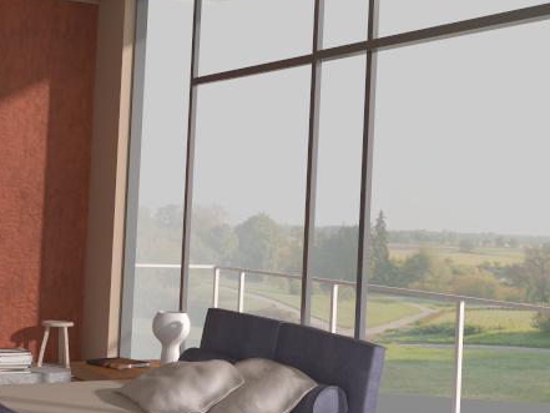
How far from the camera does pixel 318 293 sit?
995 inches

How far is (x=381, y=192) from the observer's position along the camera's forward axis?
2504 centimetres

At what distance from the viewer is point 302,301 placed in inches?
243

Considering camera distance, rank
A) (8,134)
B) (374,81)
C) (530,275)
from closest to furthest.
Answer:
1. (374,81)
2. (8,134)
3. (530,275)

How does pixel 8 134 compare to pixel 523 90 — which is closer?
pixel 8 134

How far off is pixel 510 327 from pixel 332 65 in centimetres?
717

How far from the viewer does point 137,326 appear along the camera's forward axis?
2602 centimetres

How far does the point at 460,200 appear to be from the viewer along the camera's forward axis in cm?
2471

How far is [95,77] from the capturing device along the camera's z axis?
29.5 feet

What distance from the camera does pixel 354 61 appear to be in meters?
25.2

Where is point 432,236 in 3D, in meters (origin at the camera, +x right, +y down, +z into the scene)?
(3.55, 0.67, 24.82)

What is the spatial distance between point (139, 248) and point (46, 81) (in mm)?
17401

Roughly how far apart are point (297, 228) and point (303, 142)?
1980 mm

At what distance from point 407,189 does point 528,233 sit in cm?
289

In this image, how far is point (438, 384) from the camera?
24722 mm

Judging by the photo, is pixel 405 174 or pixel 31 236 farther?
pixel 405 174

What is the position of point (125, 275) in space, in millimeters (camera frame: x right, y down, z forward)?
(-1132, 520, 8503)

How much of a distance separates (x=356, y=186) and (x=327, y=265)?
191cm

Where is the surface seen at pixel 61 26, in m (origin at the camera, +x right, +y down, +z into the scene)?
(-1.68, -1.43, 8.86)

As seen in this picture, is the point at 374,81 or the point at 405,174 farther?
the point at 405,174

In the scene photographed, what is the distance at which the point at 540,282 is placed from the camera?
24.4 metres

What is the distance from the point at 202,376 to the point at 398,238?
2007 cm

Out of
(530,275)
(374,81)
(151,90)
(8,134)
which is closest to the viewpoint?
(374,81)
